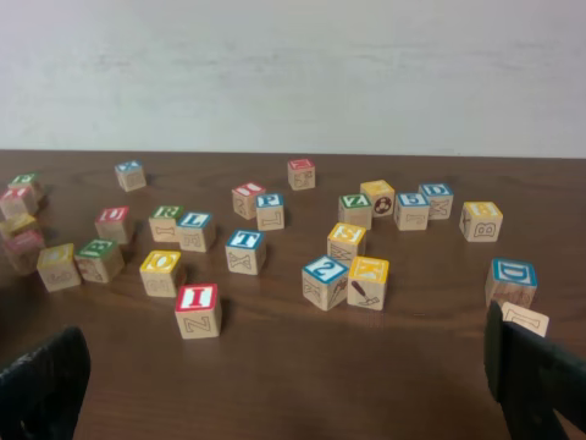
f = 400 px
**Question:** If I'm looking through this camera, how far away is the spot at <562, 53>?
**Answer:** 50.1 cm

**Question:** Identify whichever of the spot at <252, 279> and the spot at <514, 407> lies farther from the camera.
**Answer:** the spot at <252, 279>

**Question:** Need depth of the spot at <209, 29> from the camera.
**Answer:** 55.0 cm

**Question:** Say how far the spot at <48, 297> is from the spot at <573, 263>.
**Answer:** 48.6 cm

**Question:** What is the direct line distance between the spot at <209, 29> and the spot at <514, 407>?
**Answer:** 58.0 cm

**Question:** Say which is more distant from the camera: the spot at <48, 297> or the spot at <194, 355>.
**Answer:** the spot at <48, 297>

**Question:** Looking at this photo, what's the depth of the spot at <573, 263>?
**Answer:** 36.9 cm

